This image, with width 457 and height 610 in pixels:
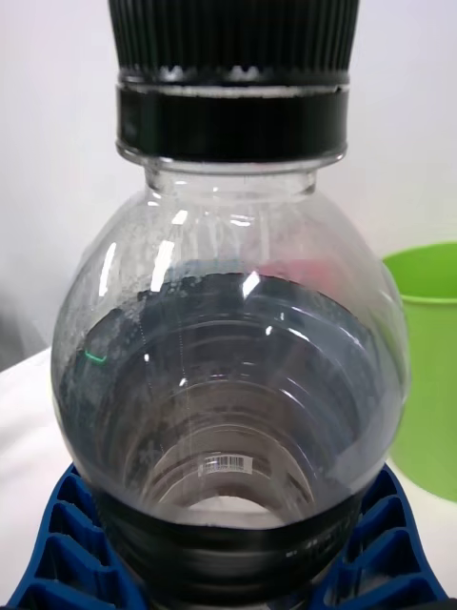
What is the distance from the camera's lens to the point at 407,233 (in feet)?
1.50

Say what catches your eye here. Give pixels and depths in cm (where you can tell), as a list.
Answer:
- green bin (429, 362): 32.6 cm
- bottle (229, 381)

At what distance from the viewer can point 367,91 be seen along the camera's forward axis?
16.41 inches

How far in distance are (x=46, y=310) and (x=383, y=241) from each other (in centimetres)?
119.5

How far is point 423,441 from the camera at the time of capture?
0.36 meters

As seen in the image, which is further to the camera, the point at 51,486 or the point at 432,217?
the point at 51,486

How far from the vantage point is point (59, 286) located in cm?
116.7

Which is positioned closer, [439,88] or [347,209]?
[439,88]

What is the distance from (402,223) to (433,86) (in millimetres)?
146

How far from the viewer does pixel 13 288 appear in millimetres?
1425

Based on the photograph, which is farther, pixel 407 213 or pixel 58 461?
pixel 58 461

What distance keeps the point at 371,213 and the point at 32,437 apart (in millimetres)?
637

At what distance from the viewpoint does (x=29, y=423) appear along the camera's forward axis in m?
0.68

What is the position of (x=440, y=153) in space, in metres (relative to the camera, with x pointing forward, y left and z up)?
(0.400, -0.233, 0.167)

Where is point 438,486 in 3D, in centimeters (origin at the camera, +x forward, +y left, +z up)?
(37.3, -21.6, -18.0)

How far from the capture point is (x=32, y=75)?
2.589 ft

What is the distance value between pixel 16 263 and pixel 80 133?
0.71 metres

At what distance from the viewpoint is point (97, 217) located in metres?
0.87
